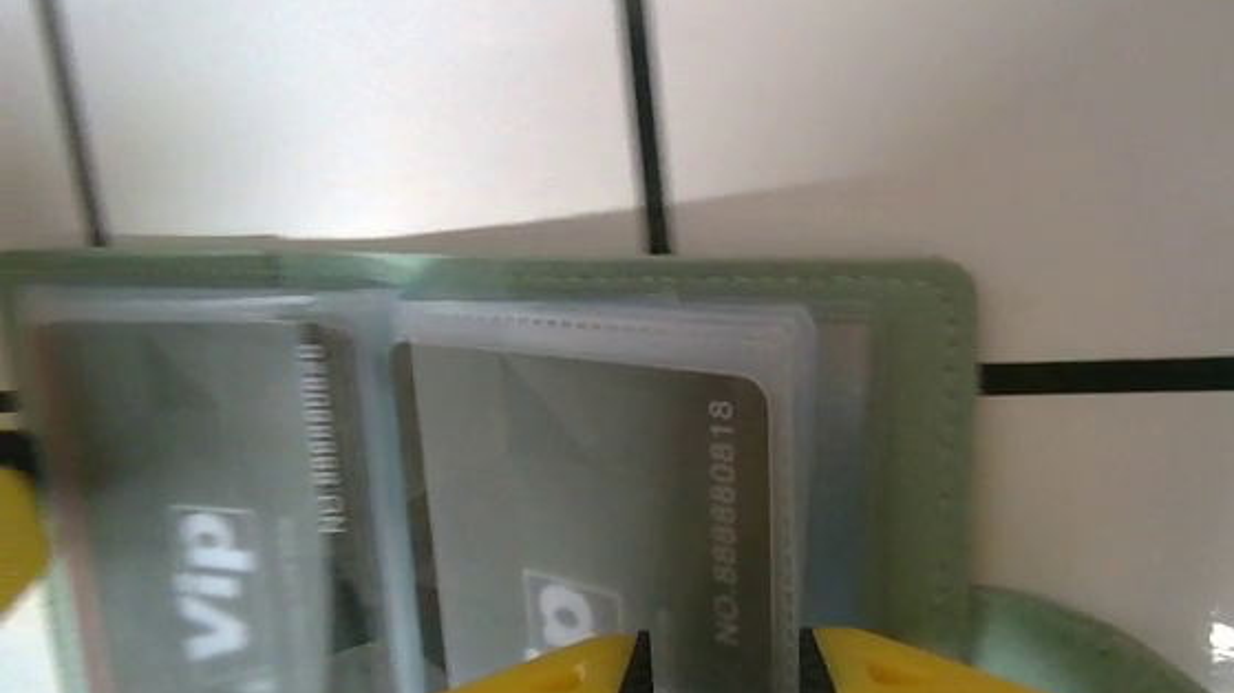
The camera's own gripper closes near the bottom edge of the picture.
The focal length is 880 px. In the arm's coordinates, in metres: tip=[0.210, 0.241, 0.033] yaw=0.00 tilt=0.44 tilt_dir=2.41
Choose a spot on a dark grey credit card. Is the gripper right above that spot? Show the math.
Dark grey credit card: pixel (590, 495)
Spot straight below the gripper: (738, 656)
Error right in the picture ≈ -0.017 m
Error up in the picture ≈ 0.017 m
Picture right, in the arm's axes = (cos(yaw), sin(yaw)) = (cos(0.00), sin(0.00)) = (1.000, 0.000)
Picture up, in the arm's axes = (-sin(yaw), cos(yaw)) = (0.000, 1.000)
Move = error right * picture right + error up * picture up = -0.017 * (1.000, 0.000) + 0.017 * (0.000, 1.000) = (-0.017, 0.017) m
Target = tip + move = (0.210, 0.241) + (-0.017, 0.017) = (0.193, 0.258) m
Distance to move = sqrt((-0.017)^2 + 0.017^2) = 0.024 m
Lined up (within 0.02 m)? 0.024 >= 0.02, so no
